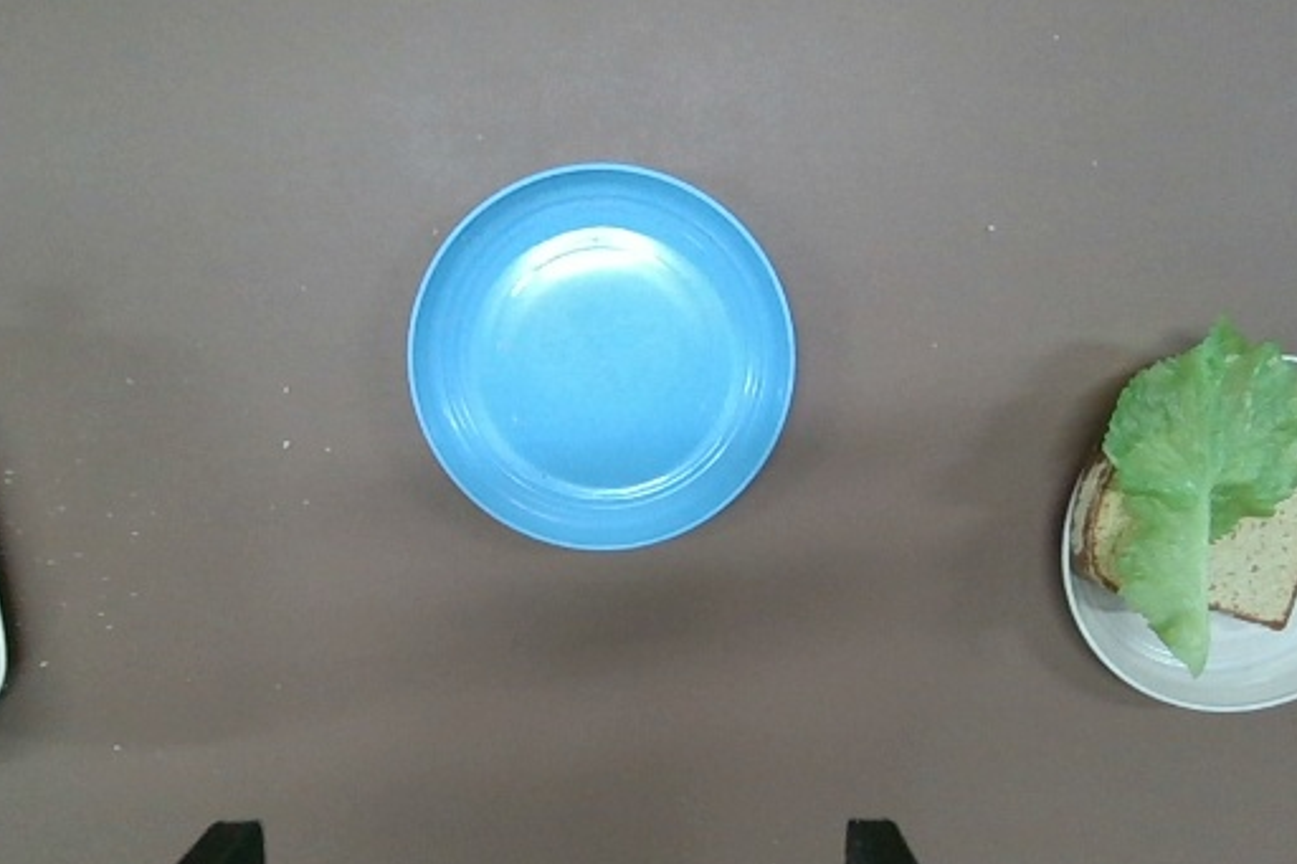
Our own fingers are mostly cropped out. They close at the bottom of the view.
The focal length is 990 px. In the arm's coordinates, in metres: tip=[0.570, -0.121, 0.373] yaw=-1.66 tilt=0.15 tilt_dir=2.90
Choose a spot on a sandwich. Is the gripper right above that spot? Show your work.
Sandwich: pixel (1207, 490)
Where the gripper would land: (616, 425)
Error right in the picture ~ 0.282 m
Error up in the picture ~ -0.024 m
Picture right, in the arm's axes = (cos(yaw), sin(yaw)) = (cos(-1.66), sin(-1.66)) = (-0.089, -0.996)
Picture up, in the arm's axes = (-sin(yaw), cos(yaw)) = (0.996, -0.089)
Move = error right * picture right + error up * picture up = 0.282 * (-0.089, -0.996) + (-0.024) * (0.996, -0.089) = (-0.049, -0.279) m
New position = tip + move = (0.570, -0.121) + (-0.049, -0.279) = (0.521, -0.400) m
Distance to move = sqrt((-0.049)**2 + (-0.279)**2) = 0.283 m
Lined up (within 0.02 m)? 0.283 >= 0.02, so no
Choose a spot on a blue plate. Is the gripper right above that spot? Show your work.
Blue plate: pixel (599, 320)
Where the gripper would land: (616, 425)
Error right in the picture ~ -0.008 m
Error up in the picture ~ 0.056 m
Picture right, in the arm's axes = (cos(yaw), sin(yaw)) = (cos(-1.66), sin(-1.66)) = (-0.089, -0.996)
Picture up, in the arm's axes = (-sin(yaw), cos(yaw)) = (0.996, -0.089)
Move = error right * picture right + error up * picture up = -0.008 * (-0.089, -0.996) + 0.056 * (0.996, -0.089) = (0.056, 0.003) m
New position = tip + move = (0.570, -0.121) + (0.056, 0.003) = (0.626, -0.118) m
Distance to move = sqrt(0.056**2 + 0.003**2) = 0.056 m
Lined up (within 0.02 m)? 0.056 >= 0.02, so no
